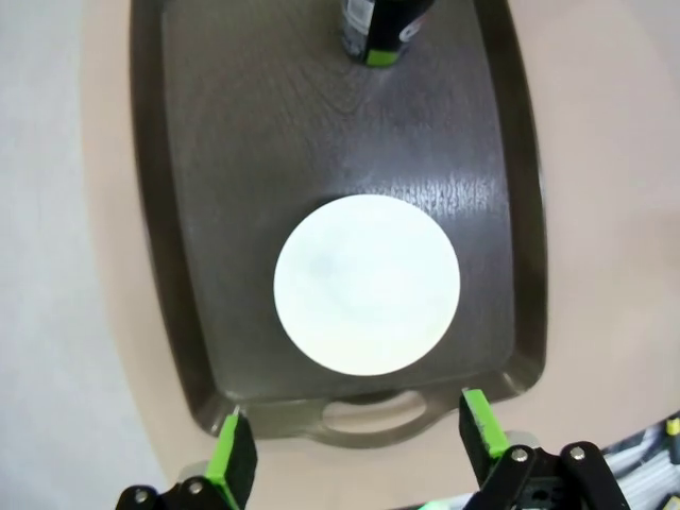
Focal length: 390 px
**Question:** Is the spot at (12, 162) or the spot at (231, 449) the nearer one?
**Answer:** The spot at (231, 449)

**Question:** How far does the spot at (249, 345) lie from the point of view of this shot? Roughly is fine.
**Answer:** 293 mm

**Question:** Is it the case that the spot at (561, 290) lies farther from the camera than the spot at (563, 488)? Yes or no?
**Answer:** Yes

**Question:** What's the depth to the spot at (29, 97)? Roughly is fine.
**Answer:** 229 mm

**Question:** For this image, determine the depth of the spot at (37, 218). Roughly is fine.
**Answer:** 255 mm

